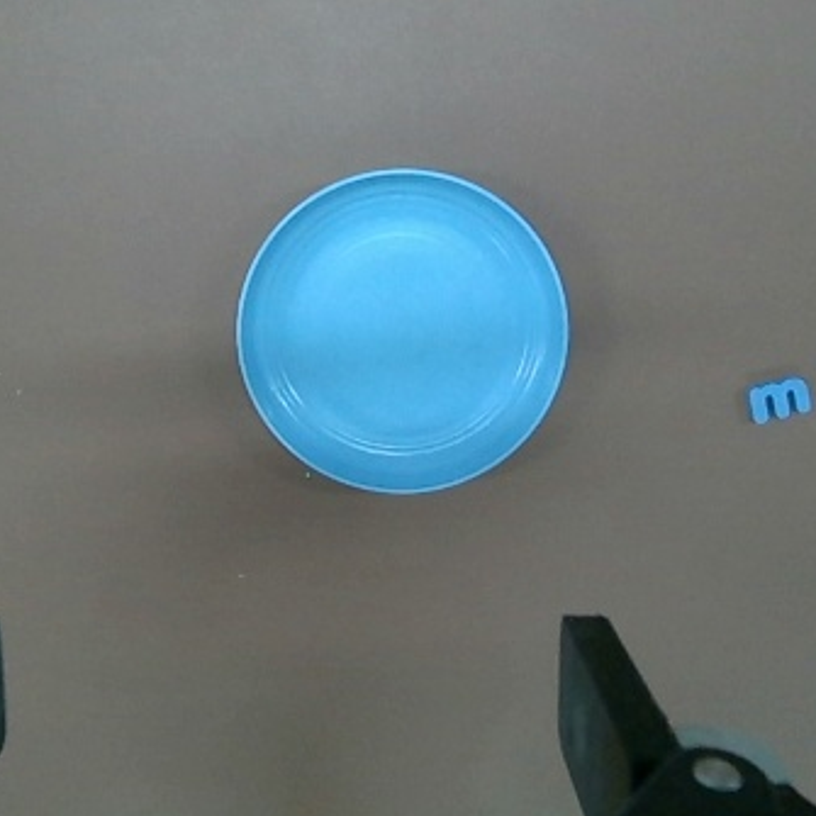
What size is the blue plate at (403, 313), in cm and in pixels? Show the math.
Real size: about 19.5 cm
Opposite edges: (239, 332), (566, 332)
Size in the image = 566 - 239 = 327 px
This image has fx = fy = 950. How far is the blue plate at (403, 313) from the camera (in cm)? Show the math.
Depth = focal length * real size / size in the image = 950 * 19.5 / 327 = 56.7 cm
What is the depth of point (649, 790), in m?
0.105
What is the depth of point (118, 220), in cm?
57.9
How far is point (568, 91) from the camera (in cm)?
56.8
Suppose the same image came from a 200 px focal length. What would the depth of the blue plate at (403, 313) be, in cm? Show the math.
Depth = focal length * real size / size in the image = 200 * 19.5 / 327 = 11.9 cm
